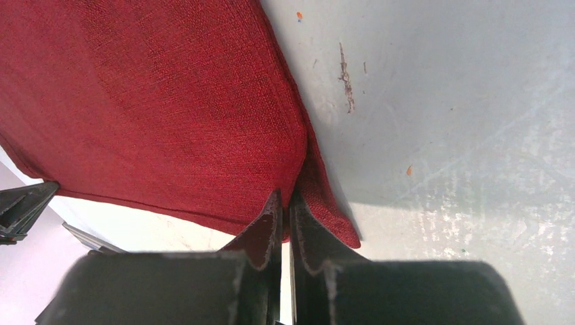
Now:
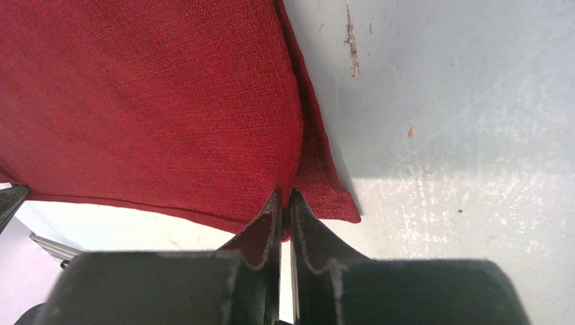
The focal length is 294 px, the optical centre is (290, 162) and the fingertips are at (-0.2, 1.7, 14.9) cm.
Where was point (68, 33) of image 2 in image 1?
[75, 46]
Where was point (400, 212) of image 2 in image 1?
[401, 244]
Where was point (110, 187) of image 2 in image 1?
[125, 189]
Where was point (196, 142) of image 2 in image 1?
[195, 151]
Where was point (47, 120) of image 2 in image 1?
[67, 126]
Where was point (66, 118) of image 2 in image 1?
[82, 125]
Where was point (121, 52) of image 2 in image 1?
[120, 64]
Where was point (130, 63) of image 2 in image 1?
[129, 75]
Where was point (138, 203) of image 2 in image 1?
[151, 205]
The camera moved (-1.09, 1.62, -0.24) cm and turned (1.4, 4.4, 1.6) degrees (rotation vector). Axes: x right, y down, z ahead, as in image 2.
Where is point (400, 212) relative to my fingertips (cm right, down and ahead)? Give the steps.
In image 1: (401, 244)
Lens distortion: small
Corrected for the turn = (401, 244) rotated by (-1.4, -4.4, -1.6) degrees = (379, 247)
Shift in y = 247 - 212 = 35 px
Pixels from centre = 247 - 162 = 85 px
Depth = (focal length * move down - pixels from centre * move ahead) / shift = (294 * 1.62 - 85 * (-0.24)) / 35 = (476.28 - (-20.4)) / 35 = 496.68 / 35 = 14.2 cm
Right of the camera = (x - centre x) * depth / focal length = (400 - 290) * 14.2 / 294 = 5.3 cm
Down from the camera = (y - centre y) * depth / focal length = (212 - 162) * 14.2 / 294 = 2.4 cm
From the fingertips = (right, down, depth) - fingertips = (5.3, 2.4, 14.2) - (-0.2, 1.7, 14.9) = (5.5, 0.7, -0.7) cm
Between the fingers? no
